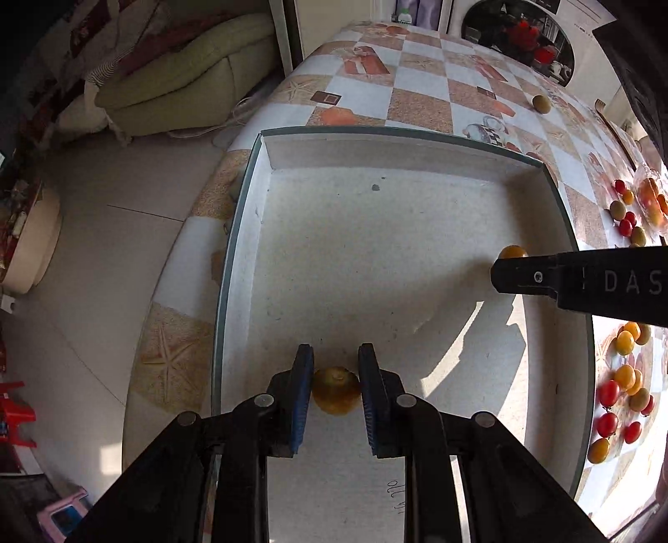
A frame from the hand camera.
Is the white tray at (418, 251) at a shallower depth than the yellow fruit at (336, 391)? Nope
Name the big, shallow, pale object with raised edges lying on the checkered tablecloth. A white tray
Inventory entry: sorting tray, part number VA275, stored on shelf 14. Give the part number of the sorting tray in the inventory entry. The sorting tray's part number is VA275.
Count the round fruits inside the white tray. There are two round fruits inside the tray.
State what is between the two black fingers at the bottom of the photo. A round, brownish-yellow fruit
